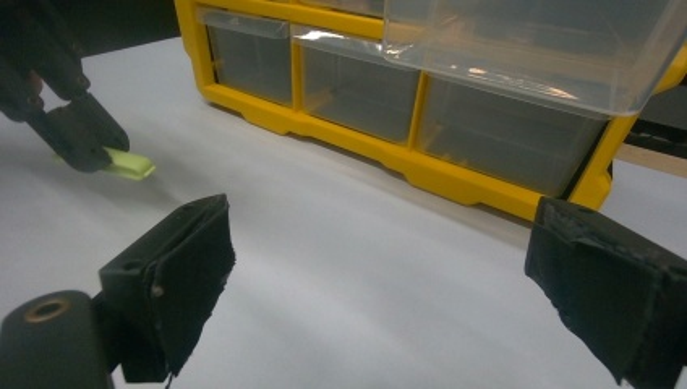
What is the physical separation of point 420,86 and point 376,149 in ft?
0.217

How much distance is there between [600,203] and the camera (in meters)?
0.224

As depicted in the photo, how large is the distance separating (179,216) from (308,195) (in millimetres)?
198

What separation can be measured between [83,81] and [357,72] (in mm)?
189

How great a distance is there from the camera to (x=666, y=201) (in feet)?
0.970

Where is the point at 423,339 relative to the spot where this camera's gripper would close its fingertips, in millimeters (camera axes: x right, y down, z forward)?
(34, 71, 74)

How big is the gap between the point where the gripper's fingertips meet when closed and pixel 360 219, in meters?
0.149

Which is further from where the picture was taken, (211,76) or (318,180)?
(211,76)

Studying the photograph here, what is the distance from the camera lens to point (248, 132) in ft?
1.179

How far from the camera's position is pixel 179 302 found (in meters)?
0.071

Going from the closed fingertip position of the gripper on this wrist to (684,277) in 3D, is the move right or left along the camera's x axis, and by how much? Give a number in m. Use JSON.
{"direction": "right", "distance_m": 0.047}

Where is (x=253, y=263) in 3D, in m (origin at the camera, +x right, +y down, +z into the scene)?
(-0.056, 0.044, 0.223)

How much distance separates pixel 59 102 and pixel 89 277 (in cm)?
29.1

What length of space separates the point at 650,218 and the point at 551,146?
0.126 m

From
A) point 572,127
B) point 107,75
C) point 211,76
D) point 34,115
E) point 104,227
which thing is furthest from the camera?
point 107,75

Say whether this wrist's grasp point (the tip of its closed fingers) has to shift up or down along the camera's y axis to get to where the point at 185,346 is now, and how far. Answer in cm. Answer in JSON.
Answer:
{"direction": "down", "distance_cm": 2.6}

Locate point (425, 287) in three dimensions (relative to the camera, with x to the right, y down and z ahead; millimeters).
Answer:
(50, 57, 213)

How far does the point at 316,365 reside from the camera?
17.3 centimetres

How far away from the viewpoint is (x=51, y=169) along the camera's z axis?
29.4cm

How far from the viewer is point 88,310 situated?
60 mm

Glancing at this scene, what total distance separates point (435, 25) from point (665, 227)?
0.253 metres

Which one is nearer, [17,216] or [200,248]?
[200,248]

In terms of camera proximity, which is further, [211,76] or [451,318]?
[211,76]

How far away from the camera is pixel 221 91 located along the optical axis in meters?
0.378

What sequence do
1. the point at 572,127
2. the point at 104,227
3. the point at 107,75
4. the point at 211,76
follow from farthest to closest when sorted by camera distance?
the point at 107,75 → the point at 211,76 → the point at 104,227 → the point at 572,127

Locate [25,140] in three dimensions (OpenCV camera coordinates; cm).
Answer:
(-29.8, -5.0, 32.8)

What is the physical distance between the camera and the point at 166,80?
46.0 cm
